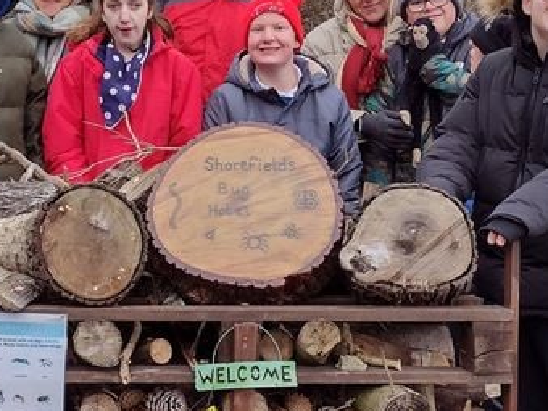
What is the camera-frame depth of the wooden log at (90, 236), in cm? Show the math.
Edge pixels: (90, 183), (90, 305)
Physical size across the line of sight ≈ 29.7 cm
Apparent size = 305 - 183 = 122 px
Focal length ≈ 960 px
Distance = focal length · physical size / apparent size = 960 · 29.7 / 122 = 233.7 cm
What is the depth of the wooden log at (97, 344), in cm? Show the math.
Edge pixels: (71, 344), (124, 344)
Physical size across the line of sight ≈ 13.3 cm
Apparent size = 124 - 71 = 53 px
Distance = focal length · physical size / apparent size = 960 · 13.3 / 53 = 240.9 cm
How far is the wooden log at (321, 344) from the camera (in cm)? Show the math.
Edge pixels: (294, 341), (342, 341)
Physical size across the line of sight ≈ 12.4 cm
Apparent size = 342 - 294 = 48 px
Distance = focal length · physical size / apparent size = 960 · 12.4 / 48 = 248.0 cm
